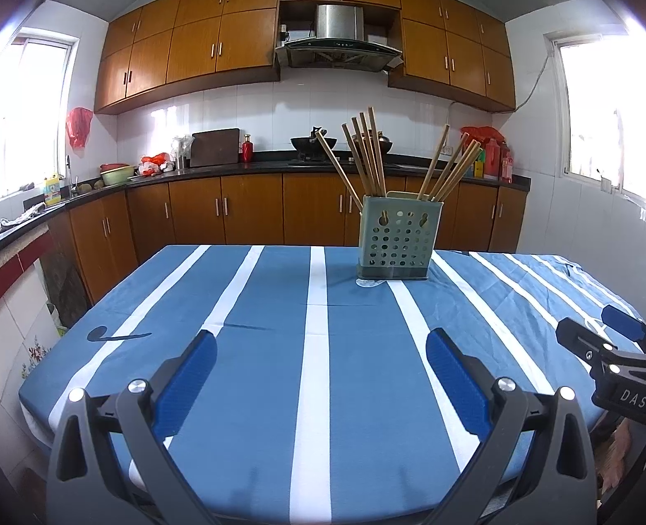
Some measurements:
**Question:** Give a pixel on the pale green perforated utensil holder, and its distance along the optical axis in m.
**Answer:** (399, 237), 0.40 m

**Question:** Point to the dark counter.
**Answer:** (241, 166)

